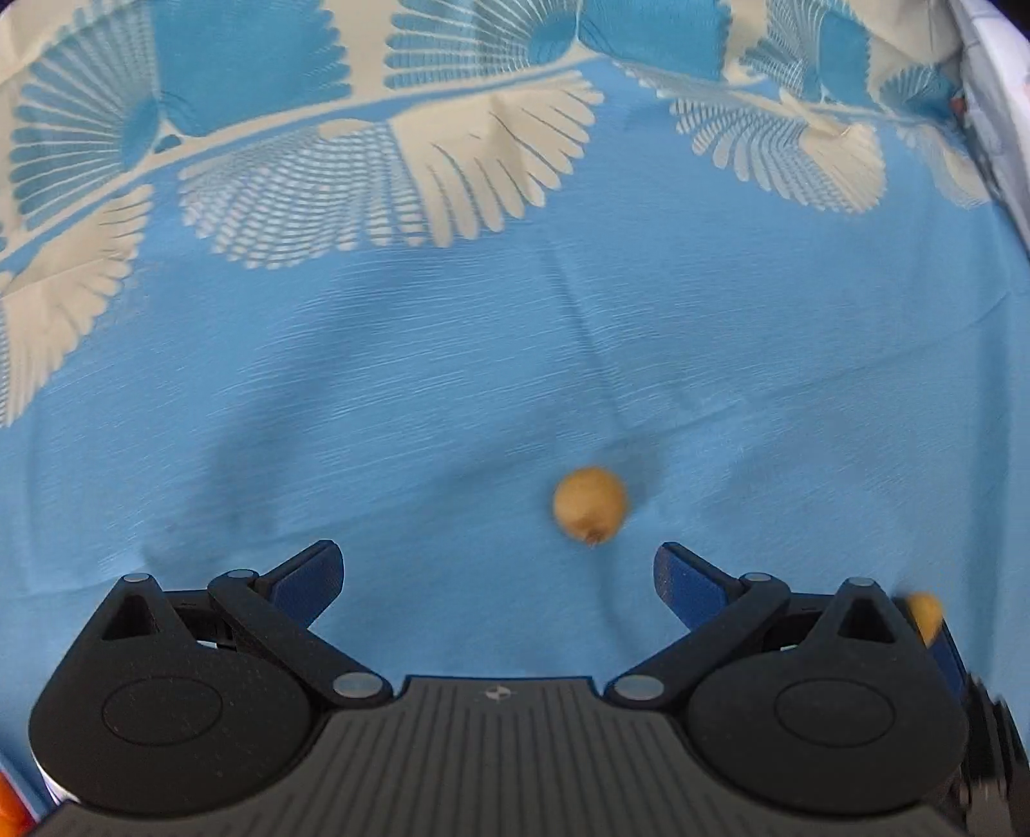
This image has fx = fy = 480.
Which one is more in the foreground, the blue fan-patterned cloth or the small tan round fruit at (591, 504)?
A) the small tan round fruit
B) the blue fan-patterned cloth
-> A) the small tan round fruit
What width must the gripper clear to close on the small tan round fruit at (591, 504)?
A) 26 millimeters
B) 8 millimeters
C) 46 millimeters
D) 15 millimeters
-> A) 26 millimeters
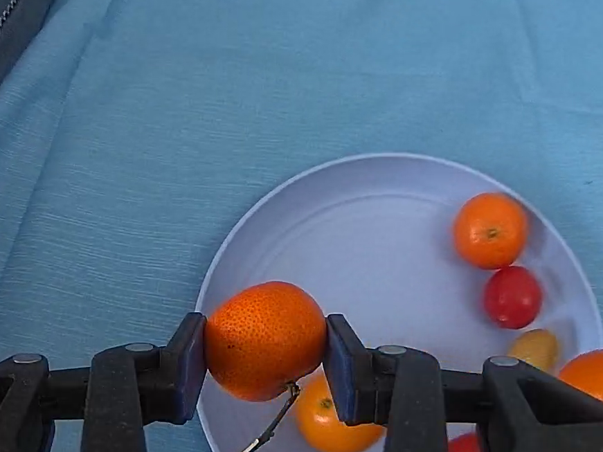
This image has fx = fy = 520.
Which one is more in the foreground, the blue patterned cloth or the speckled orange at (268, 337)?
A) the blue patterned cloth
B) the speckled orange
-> B) the speckled orange
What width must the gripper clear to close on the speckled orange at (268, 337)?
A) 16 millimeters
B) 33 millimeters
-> B) 33 millimeters
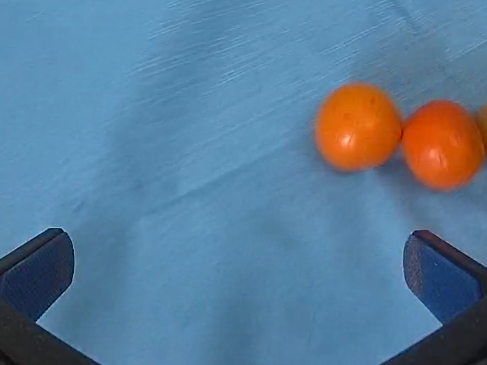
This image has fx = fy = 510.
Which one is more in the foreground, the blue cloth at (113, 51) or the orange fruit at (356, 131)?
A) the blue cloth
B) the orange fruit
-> B) the orange fruit
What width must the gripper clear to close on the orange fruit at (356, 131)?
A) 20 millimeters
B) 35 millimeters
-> B) 35 millimeters
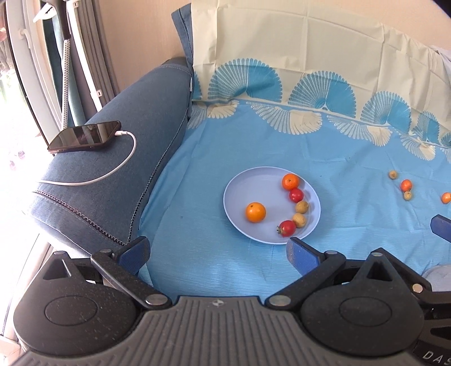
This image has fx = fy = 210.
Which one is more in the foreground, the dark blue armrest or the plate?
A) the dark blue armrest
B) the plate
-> A) the dark blue armrest
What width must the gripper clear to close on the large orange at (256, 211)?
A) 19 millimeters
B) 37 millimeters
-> B) 37 millimeters
